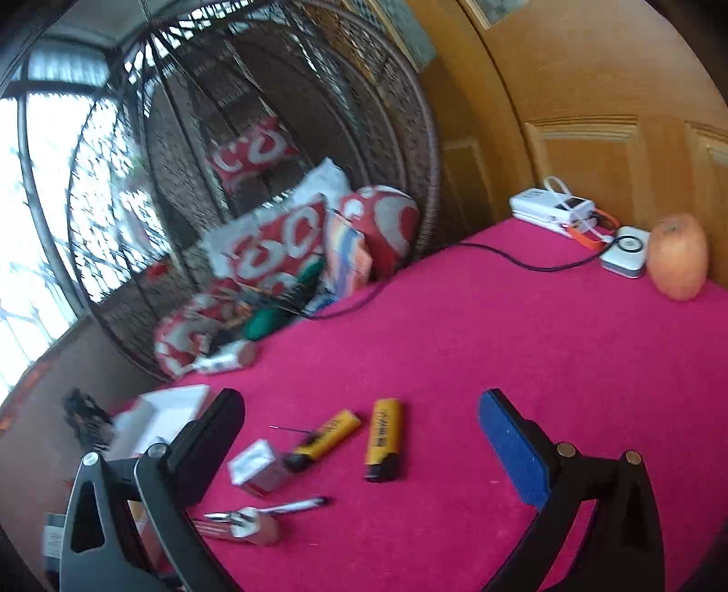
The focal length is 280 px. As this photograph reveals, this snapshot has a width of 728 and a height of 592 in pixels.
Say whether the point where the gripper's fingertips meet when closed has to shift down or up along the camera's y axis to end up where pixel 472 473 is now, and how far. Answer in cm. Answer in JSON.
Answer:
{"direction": "down", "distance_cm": 8.2}

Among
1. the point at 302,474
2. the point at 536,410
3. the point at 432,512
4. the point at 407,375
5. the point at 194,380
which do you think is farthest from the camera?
the point at 194,380

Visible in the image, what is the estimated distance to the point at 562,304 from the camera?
0.241m

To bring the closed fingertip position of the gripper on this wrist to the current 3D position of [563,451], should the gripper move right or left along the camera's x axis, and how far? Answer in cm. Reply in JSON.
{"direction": "right", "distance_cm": 6.0}

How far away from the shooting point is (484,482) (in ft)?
0.505

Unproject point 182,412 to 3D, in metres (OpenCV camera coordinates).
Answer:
(-0.318, 0.185, 0.399)

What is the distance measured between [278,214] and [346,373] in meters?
0.807

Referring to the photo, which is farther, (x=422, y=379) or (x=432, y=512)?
(x=422, y=379)

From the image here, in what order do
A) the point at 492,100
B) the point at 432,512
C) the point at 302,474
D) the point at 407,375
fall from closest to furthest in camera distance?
the point at 432,512, the point at 302,474, the point at 407,375, the point at 492,100

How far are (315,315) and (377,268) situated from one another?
5.23 inches

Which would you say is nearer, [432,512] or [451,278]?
[432,512]

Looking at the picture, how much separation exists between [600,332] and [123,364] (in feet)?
3.626

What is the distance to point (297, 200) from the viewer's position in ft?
3.055

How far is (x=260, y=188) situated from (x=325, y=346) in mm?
854

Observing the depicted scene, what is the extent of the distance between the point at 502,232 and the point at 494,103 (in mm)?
251

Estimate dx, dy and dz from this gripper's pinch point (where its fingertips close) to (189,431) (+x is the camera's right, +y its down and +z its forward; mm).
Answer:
(-58, 4, -55)

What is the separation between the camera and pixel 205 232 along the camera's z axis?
931 millimetres

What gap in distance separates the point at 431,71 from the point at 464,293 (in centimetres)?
52.7

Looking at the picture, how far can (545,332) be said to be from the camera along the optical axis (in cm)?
22.9

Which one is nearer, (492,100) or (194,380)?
(492,100)

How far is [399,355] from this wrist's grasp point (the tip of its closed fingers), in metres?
0.184

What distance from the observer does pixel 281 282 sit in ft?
2.729

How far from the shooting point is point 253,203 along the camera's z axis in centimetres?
99.5

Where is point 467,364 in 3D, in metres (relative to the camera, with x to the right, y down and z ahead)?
(0.101, 0.054, 0.252)

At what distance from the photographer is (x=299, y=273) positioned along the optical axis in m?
0.824

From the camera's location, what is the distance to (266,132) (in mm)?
788

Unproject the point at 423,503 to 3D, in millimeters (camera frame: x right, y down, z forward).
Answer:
(44, 140, 162)
